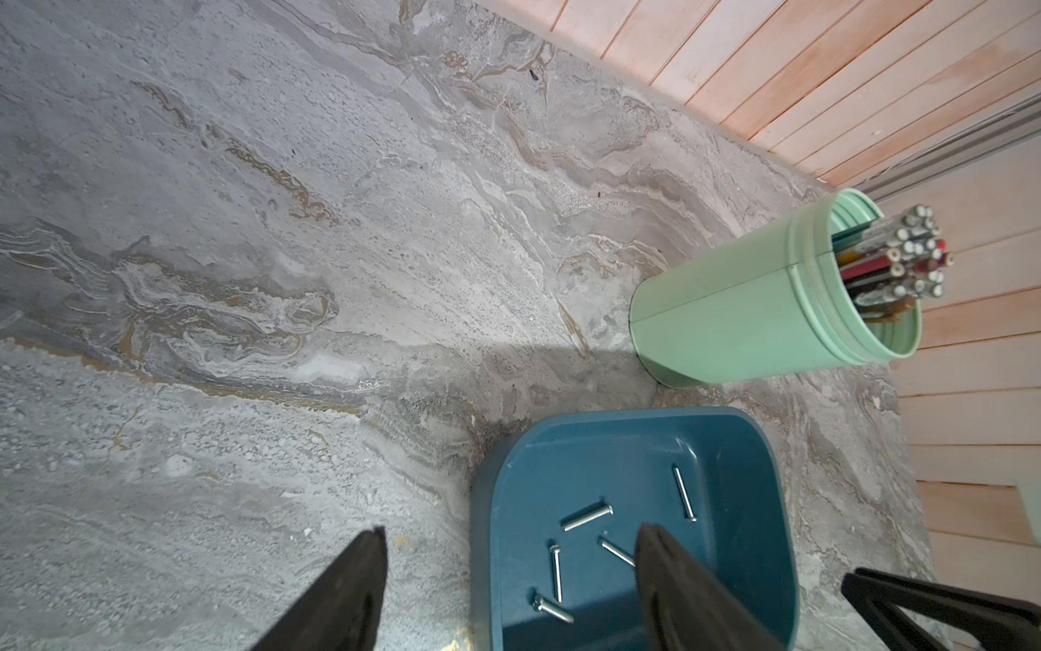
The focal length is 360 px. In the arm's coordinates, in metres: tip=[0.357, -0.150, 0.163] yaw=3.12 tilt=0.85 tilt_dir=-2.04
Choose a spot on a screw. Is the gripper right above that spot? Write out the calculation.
Screw: pixel (540, 602)
Going straight down, the gripper lands at: (405, 484)
Gap right in the image ≈ 0.091 m
Gap up in the image ≈ -0.072 m
Image right, in the arm's axes = (cos(yaw), sin(yaw)) = (cos(3.12), sin(3.12)) = (-1.000, 0.022)
Image up, in the arm's axes = (-sin(yaw), cos(yaw)) = (-0.022, -1.000)
Move = gap right × image right + gap up × image up = 0.091 × (-1.000, 0.022) + (-0.072) × (-0.022, -1.000) = (-0.089, 0.074) m
New position = tip + move = (0.357, -0.150) + (-0.089, 0.074) = (0.268, -0.076) m
Length of the move = √((-0.089)² + 0.074²) = 0.116 m
Lined up (within 0.02 m)? 0.116 ≥ 0.02, so no
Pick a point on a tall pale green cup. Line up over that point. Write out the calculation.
Tall pale green cup: pixel (750, 313)
Going straight down, the gripper lands at: (405, 484)
Gap right in the image ≈ 0.191 m
Gap up in the image ≈ 0.096 m
Image right, in the arm's axes = (cos(yaw), sin(yaw)) = (cos(3.12), sin(3.12)) = (-1.000, 0.022)
Image up, in the arm's axes = (-sin(yaw), cos(yaw)) = (-0.022, -1.000)
Move = gap right × image right + gap up × image up = 0.191 × (-1.000, 0.022) + 0.096 × (-0.022, -1.000) = (-0.193, -0.092) m
New position = tip + move = (0.357, -0.150) + (-0.193, -0.092) = (0.164, -0.242) m
Length of the move = √((-0.193)² + (-0.092)²) = 0.214 m
Lined up before the move (within 0.02 m)? 0.214 ≥ 0.02, so no
